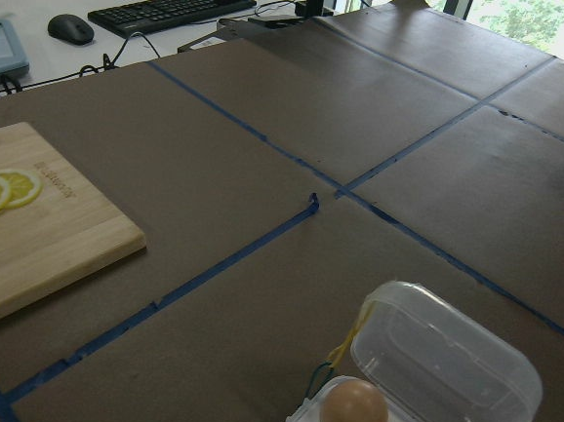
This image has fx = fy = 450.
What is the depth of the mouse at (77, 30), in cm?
92.9
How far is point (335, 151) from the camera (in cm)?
60.2
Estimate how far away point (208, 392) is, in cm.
33.9
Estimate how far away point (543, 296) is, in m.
0.46
